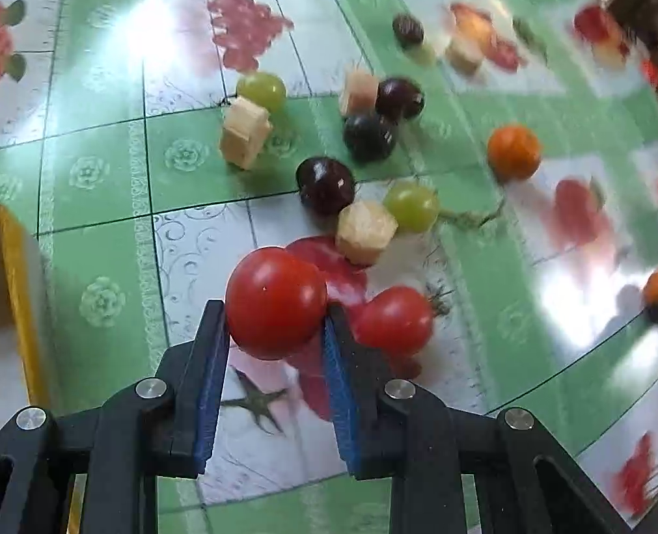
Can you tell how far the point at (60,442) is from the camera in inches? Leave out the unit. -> 2.4
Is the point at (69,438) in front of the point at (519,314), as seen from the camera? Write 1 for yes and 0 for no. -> 1
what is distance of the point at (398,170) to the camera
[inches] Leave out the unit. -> 8.6
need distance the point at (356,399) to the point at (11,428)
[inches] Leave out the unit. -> 2.9
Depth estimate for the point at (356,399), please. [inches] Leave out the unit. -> 3.3
